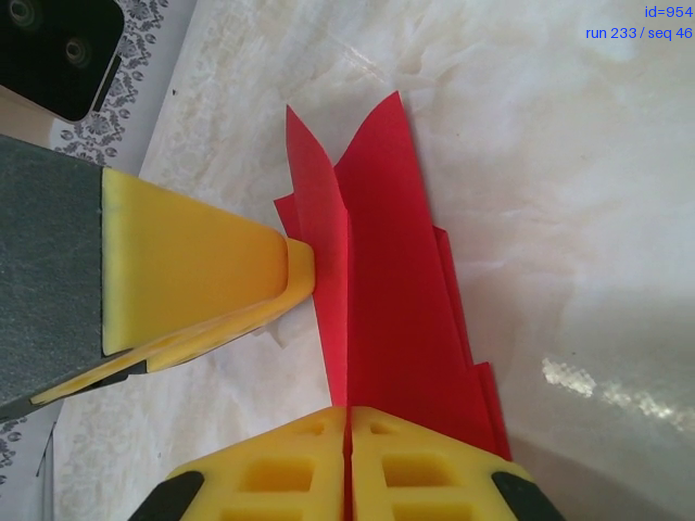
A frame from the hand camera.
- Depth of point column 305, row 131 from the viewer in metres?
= 0.193
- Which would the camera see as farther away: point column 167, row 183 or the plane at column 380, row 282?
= point column 167, row 183
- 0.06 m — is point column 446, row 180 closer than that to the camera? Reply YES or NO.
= NO
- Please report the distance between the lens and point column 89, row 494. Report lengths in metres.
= 0.314
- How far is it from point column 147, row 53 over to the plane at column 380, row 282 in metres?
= 0.613
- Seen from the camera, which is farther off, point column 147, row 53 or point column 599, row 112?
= point column 147, row 53
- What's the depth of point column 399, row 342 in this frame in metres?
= 0.104
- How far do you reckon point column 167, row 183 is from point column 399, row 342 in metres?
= 0.362
